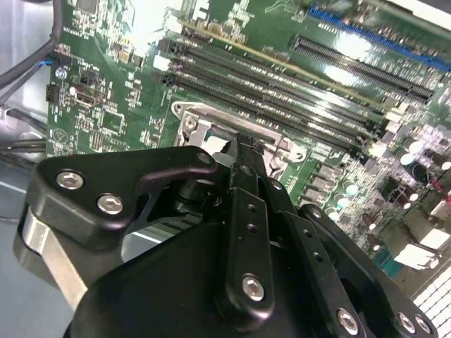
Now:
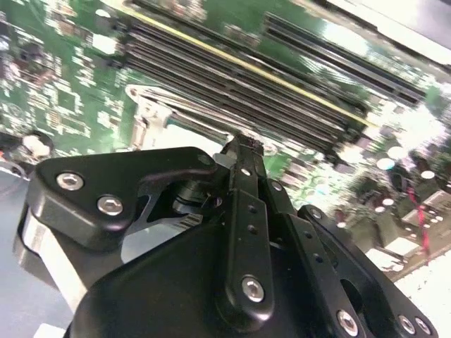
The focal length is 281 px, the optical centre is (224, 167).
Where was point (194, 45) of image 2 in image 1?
[234, 63]
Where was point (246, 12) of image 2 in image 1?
[279, 34]
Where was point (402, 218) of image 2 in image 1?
[430, 213]
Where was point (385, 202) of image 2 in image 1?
[411, 198]
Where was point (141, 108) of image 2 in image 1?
[183, 123]
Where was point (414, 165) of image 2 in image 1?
[432, 161]
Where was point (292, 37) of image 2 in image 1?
[319, 50]
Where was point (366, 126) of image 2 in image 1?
[386, 125]
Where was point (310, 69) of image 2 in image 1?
[334, 77]
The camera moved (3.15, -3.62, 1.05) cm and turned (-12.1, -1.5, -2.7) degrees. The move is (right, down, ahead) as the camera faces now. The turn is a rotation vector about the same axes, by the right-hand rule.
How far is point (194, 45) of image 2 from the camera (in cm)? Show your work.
Match in image 1: (234, 63)
Lens distortion: small
Corrected for the turn = (234, 63) rotated by (12.1, 1.5, 2.7) degrees = (250, -11)
Shift in x = 250 - 194 = 56 px
Pixels from centre = 250 - 224 = 26 px
Depth = (focal length * move right - pixels from centre * move ahead) / shift = (281 * 3.15 - 26 * 1.05) / 56 = (885.15 - 27.3) / 56 = 857.85 / 56 = 15.3 cm
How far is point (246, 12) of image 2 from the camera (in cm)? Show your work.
Match in image 1: (279, 34)
Lens distortion: small
Corrected for the turn = (279, 34) rotated by (12.1, 1.5, 2.7) degrees = (303, -46)
Shift in y = -46 - 12 = -58 px
Pixels from centre = -46 - 167 = -213 px
Depth = (focal length * move down - pixels from centre * move ahead) / shift = (281 * (-3.62) - (-213) * 1.05) / (-58) = (-1017.22 - (-223.65)) / (-58) = -793.57 / (-58) = 13.7 cm
